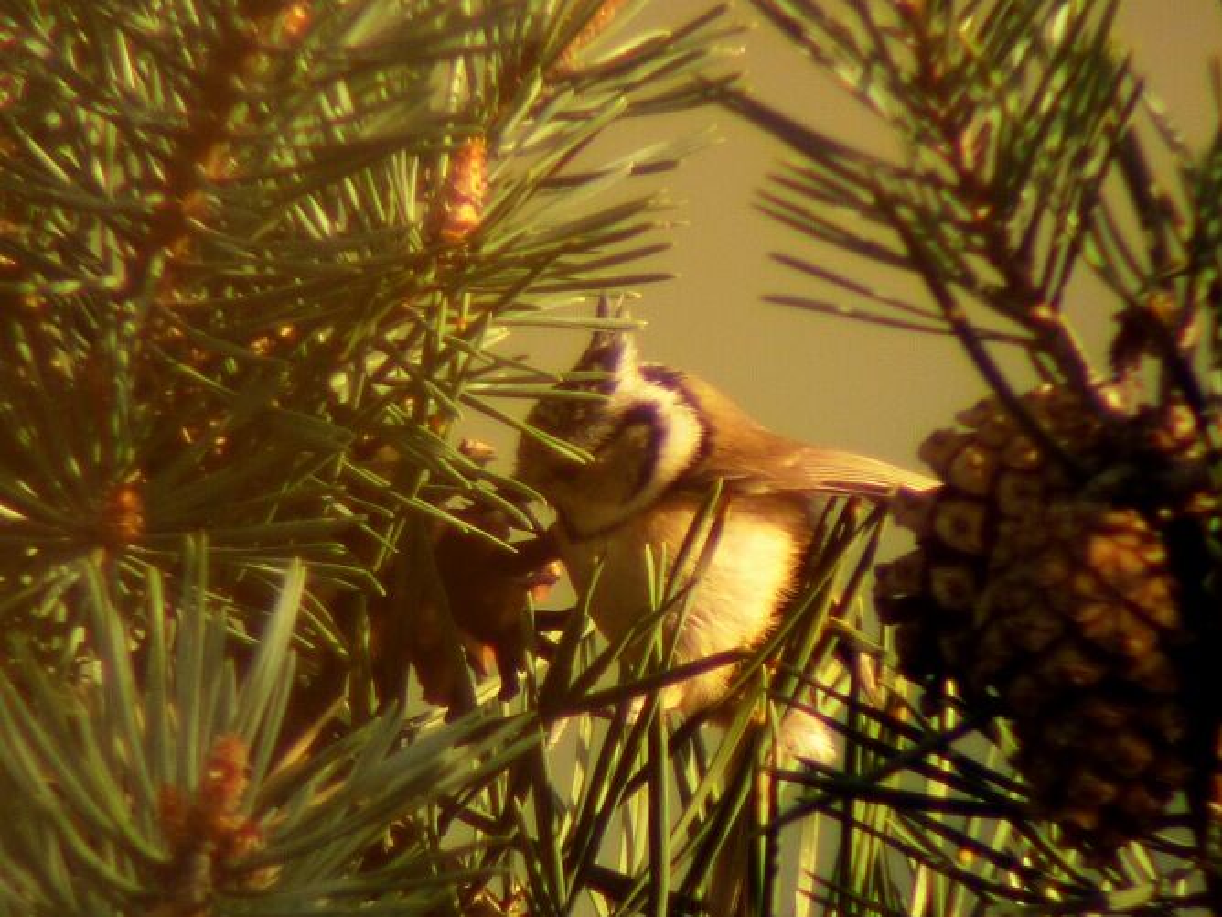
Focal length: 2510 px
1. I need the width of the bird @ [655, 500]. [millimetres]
~41 millimetres.
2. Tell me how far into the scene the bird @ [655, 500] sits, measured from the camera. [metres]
~0.408 metres.
